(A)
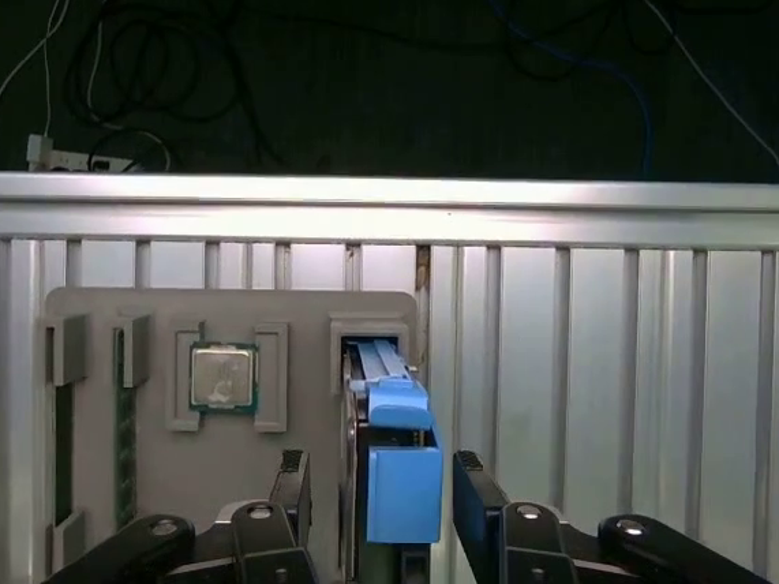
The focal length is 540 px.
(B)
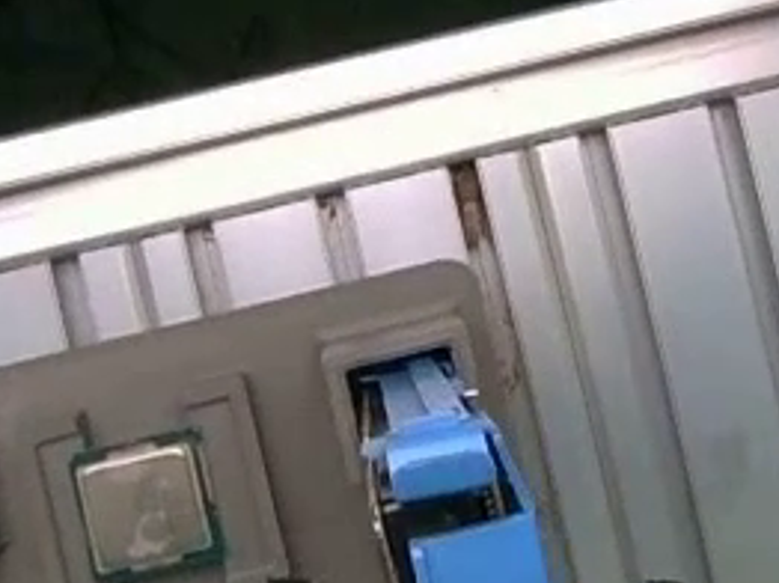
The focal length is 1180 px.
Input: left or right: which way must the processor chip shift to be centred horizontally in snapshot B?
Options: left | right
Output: right
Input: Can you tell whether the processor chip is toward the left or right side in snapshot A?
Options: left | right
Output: left
